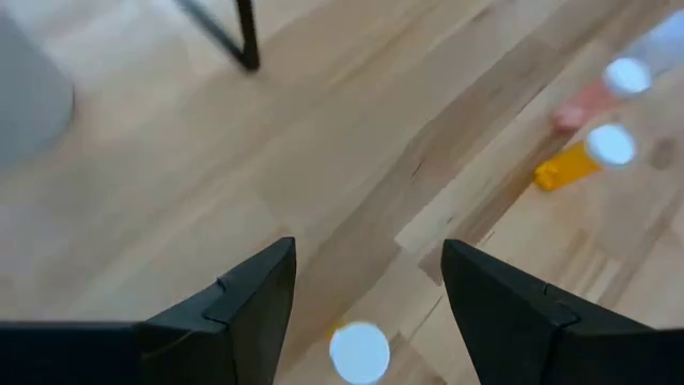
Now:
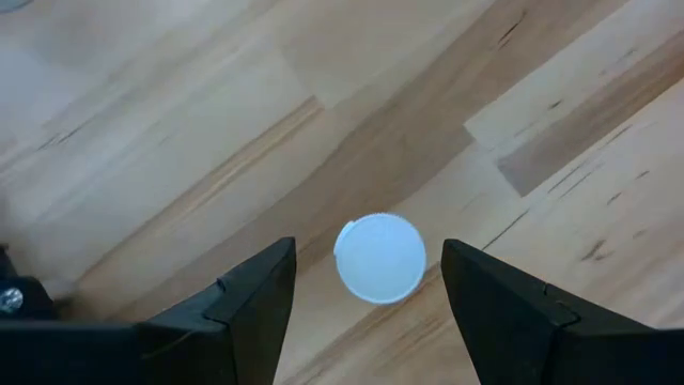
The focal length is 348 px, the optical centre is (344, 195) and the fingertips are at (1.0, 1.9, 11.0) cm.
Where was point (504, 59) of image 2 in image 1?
[415, 191]
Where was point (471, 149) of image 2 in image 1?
[400, 256]
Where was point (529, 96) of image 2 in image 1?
[433, 216]
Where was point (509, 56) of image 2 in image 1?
[419, 189]
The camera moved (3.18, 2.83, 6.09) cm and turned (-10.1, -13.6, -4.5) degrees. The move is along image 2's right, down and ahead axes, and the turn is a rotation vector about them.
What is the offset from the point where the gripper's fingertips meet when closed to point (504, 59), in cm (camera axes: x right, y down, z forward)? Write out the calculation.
Match in image 1: (415, 191)
Lens distortion: small
With the camera's turn undone = (415, 191) rotated by (10.1, 13.6, 4.5) degrees = (512, 135)
Disparity in y = 135 - 59 = 76 px
Pixels from centre = 135 - 195 = -60 px
Depth = (focal length · move down - pixels from centre · move ahead) / disparity = (348 · 2.83 - (-60) · 6.09) / 76 = (984.84 - (-365.4)) / 76 = 1350.24 / 76 = 17.8 cm
Right of the camera = (x - centre x) · depth / focal length = (504 - 344) · 17.8 / 348 = 8.2 cm
Down from the camera = (y - centre y) · depth / focal length = (59 - 195) · 17.8 / 348 = -7.0 cm
From the fingertips = (right, down, depth) - fingertips = (8.2, -7.0, 17.8) - (1.0, 1.9, 11.0) = (7.2, -8.9, 6.8) cm
Between the fingers? no
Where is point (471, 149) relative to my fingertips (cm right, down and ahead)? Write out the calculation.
Match in image 1: (400, 256)
Lens distortion: small
With the camera's turn undone = (400, 256) rotated by (10.1, 13.6, 4.5) degrees = (485, 204)
Disparity in y = 204 - 149 = 55 px
Pixels from centre = 204 - 195 = 9 px
Depth = (focal length · move down - pixels from centre · move ahead) / disparity = (348 · 2.83 - 9 · 6.09) / 55 = (984.84 - 54.81) / 55 = 930.03 / 55 = 16.9 cm
Right of the camera = (x - centre x) · depth / focal length = (471 - 344) · 16.9 / 348 = 6.2 cm
Down from the camera = (y - centre y) · depth / focal length = (149 - 195) · 16.9 / 348 = -2.2 cm
From the fingertips = (right, down, depth) - fingertips = (6.2, -2.2, 16.9) - (1.0, 1.9, 11.0) = (5.2, -4.1, 5.9) cm
Between the fingers? no
